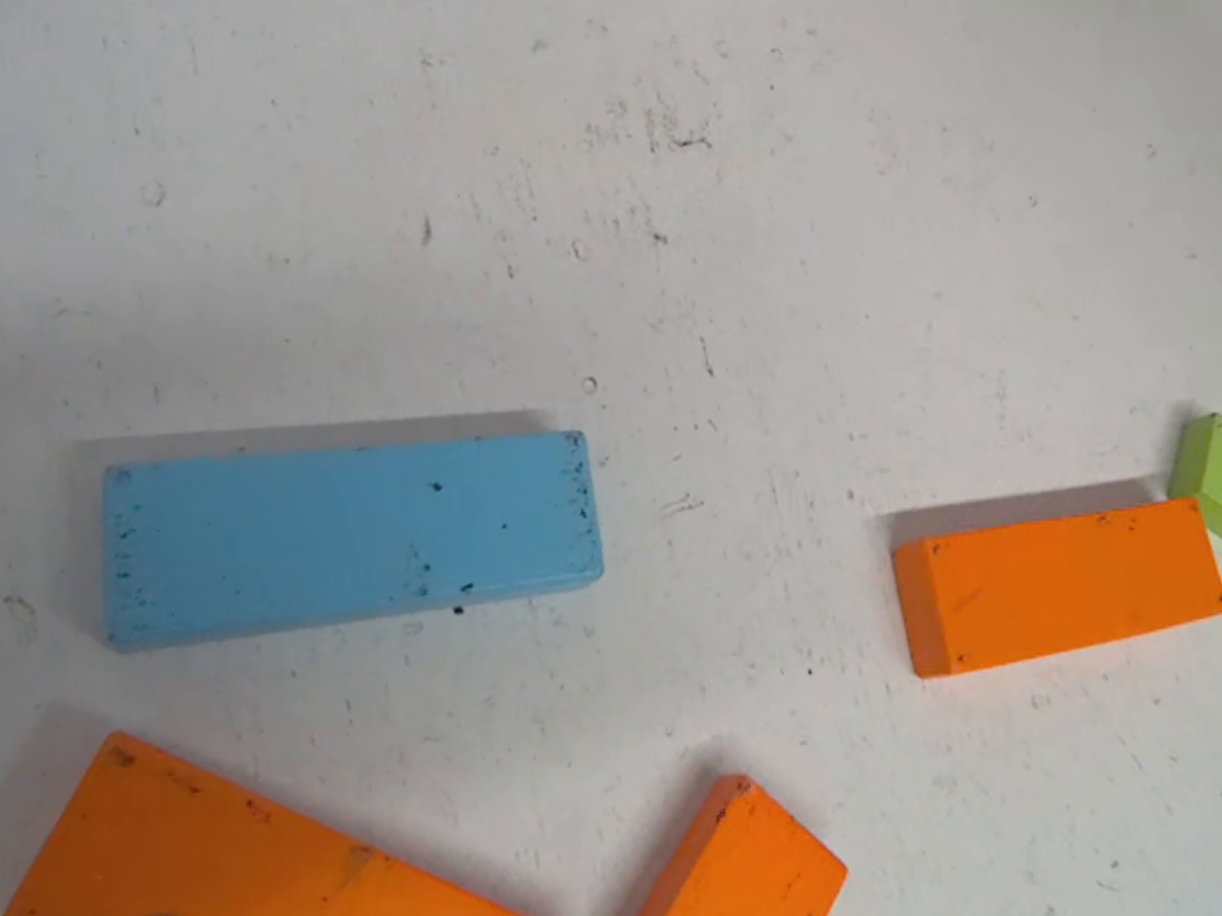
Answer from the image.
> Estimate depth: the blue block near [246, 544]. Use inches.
8.0 in
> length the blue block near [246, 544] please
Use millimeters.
87 mm
